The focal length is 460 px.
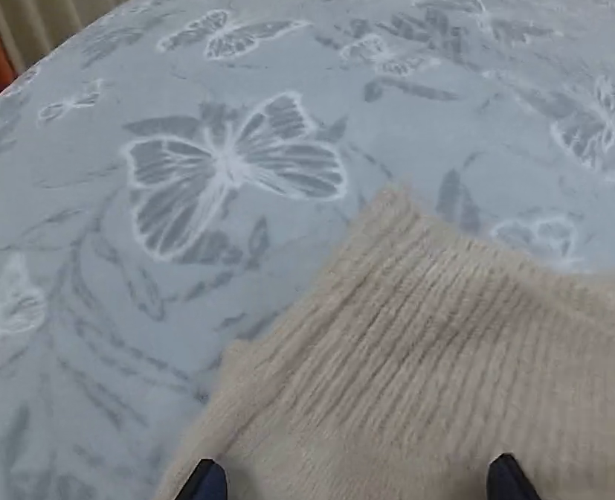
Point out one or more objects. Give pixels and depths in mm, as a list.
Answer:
- beige sweater (554, 404): 124 mm
- bed (56, 229): 221 mm

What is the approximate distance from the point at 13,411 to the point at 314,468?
0.13 meters

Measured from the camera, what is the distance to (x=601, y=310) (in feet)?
0.48

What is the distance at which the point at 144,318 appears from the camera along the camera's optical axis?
0.18m

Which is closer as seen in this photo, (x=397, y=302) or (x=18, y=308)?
(x=397, y=302)

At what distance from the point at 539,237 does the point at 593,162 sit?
8.8cm

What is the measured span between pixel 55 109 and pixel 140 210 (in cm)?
19.1

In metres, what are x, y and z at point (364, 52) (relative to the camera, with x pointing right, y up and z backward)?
(0.039, 0.153, -0.327)

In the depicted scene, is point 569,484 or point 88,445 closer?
point 569,484

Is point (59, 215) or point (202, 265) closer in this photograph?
point (202, 265)

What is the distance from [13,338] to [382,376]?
0.17 m

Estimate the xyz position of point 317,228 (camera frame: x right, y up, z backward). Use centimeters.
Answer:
(0.4, 0.9, -20.2)

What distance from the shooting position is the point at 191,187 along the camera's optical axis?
9.02 inches

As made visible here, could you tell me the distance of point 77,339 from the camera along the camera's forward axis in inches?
6.82

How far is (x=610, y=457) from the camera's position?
4.34 inches

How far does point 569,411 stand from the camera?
121 millimetres

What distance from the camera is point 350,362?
138mm

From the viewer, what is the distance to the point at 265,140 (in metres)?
0.25
